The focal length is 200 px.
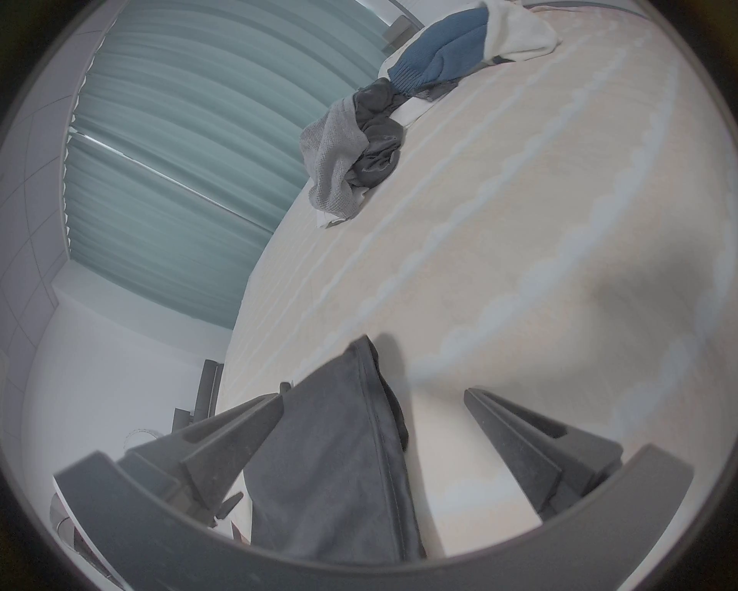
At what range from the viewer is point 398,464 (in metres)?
0.094

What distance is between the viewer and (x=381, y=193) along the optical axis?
0.243 metres

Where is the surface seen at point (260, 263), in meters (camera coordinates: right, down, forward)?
(-0.702, -0.211, 1.176)

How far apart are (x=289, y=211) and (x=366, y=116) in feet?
2.981

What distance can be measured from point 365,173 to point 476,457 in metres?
0.310

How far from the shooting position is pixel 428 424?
9.9cm

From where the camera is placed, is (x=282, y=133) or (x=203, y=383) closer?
(x=282, y=133)

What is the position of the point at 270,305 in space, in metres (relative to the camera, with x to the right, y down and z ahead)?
(-0.248, 0.023, 0.471)

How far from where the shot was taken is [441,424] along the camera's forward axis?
9.4 cm

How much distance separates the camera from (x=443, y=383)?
104 millimetres

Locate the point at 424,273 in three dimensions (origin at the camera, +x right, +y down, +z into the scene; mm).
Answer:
(41, -17, 144)

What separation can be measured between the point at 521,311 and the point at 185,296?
2.650 meters

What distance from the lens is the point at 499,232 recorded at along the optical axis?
107 mm

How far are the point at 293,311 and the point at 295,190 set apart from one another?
133.2 cm

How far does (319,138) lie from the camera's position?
255 millimetres

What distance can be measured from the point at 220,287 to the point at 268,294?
172.6 centimetres

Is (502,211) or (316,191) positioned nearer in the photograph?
(502,211)

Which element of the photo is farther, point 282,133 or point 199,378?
point 199,378

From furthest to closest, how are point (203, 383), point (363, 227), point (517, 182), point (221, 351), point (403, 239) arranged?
point (221, 351)
point (203, 383)
point (363, 227)
point (403, 239)
point (517, 182)

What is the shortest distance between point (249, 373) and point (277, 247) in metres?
0.517

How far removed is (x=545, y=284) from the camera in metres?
0.080

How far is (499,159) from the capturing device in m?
0.121

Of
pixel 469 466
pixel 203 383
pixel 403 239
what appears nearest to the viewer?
pixel 469 466
